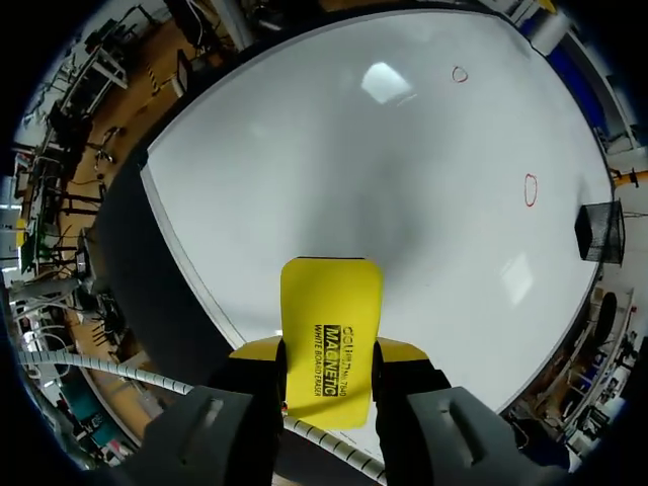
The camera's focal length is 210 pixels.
[request] Distance from pixel (199,127) to the eraser at (333,339)?
[reply] Roughly 235 millimetres.
[request] How far into the scene is the eraser at (333,339), counting from the camera?
[reply] Roughly 89 millimetres.
[request] Work out how far pixel (387,345) is from pixel (272,161).
[reply] Roughly 162 millimetres.
[request] Estimate how far pixel (206,253) lies from pixel (381,234) in the physical scene.
[reply] Roughly 156 millimetres.
[request] Tell me how far into the scene pixel (206,253) sits, measured from the camera.
[reply] Roughly 174 millimetres.
